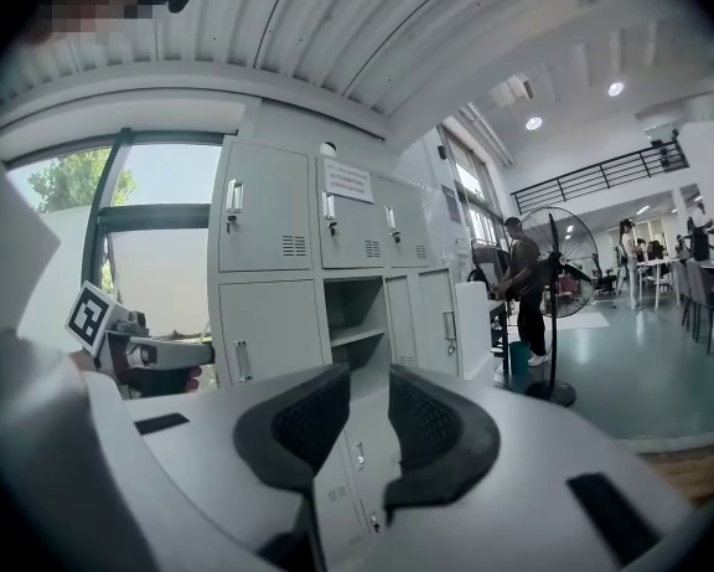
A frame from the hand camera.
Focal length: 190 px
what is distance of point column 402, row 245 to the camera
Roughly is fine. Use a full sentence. Point column 402, row 245 lies at roughly 78 centimetres from the camera.
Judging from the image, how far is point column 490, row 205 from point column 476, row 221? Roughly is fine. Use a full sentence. A straight line from point column 490, row 205 to point column 476, row 221 would be 123 centimetres long.
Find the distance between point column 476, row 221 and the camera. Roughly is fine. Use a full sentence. From the look of it, point column 476, row 221 is 306 centimetres from the camera.
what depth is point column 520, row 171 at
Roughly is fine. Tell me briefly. The depth of point column 520, row 171 is 372 centimetres.
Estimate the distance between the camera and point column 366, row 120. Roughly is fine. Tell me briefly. The depth of point column 366, row 120 is 125 centimetres.
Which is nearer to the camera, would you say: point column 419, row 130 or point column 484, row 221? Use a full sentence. Point column 419, row 130 and point column 484, row 221 differ in depth, and the closer of them is point column 419, row 130.
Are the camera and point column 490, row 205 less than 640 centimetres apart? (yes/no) yes
